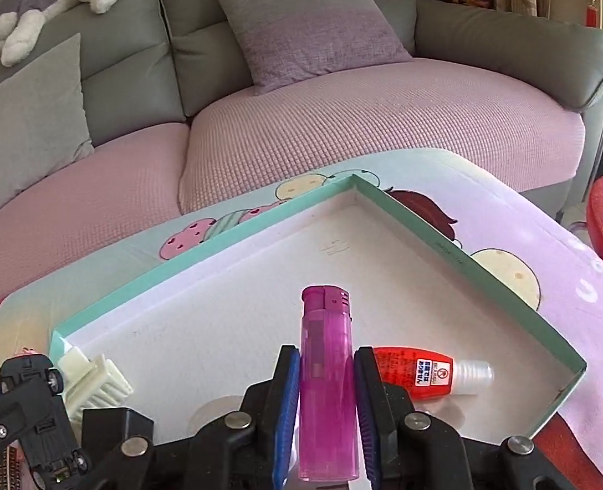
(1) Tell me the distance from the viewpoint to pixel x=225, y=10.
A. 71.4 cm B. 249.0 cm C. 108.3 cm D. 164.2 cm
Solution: A. 71.4 cm
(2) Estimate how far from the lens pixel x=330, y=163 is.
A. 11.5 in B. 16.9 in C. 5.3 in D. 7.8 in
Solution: B. 16.9 in
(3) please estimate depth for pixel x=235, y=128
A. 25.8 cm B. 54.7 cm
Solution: B. 54.7 cm
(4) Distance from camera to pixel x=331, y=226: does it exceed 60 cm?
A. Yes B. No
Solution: B. No
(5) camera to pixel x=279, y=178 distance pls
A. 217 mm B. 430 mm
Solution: B. 430 mm
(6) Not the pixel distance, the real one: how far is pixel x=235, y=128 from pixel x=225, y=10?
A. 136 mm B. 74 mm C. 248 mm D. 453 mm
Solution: D. 453 mm
